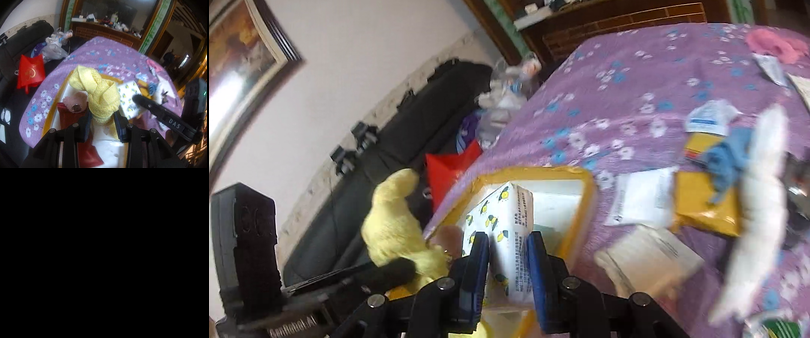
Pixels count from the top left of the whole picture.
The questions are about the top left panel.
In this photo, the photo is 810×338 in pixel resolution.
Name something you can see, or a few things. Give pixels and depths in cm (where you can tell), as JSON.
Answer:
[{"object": "purple flowered cloth", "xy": [116, 54], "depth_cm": 50.3}, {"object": "carved wooden cabinet", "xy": [103, 31], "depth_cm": 99.8}, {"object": "yellow towel", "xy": [99, 89], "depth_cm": 10.5}, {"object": "purple flowered bedspread", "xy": [103, 51], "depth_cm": 46.9}, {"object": "red gift bag", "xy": [30, 71]}, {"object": "dark sofa", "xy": [25, 38]}]

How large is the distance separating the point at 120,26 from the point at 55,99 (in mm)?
1329

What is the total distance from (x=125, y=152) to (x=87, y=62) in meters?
0.350

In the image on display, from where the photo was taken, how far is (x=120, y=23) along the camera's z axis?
935 millimetres

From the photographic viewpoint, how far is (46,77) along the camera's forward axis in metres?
0.237

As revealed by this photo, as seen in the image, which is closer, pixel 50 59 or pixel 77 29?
pixel 50 59

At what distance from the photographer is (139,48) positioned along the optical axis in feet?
3.948

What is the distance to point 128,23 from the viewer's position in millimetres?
940

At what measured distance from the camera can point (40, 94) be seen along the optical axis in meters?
0.194

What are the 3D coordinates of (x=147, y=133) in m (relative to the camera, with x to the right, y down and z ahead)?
(0.048, 0.047, 0.064)

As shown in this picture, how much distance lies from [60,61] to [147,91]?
87.6 centimetres

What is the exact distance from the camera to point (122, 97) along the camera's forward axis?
0.157m

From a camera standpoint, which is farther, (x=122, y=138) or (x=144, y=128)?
(x=144, y=128)

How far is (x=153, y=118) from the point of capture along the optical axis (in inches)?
10.23

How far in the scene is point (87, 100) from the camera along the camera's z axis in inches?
7.31

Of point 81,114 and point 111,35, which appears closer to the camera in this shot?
point 81,114

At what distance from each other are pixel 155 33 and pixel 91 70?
1596mm

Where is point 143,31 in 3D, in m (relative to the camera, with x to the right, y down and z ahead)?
(0.686, -0.960, 0.946)
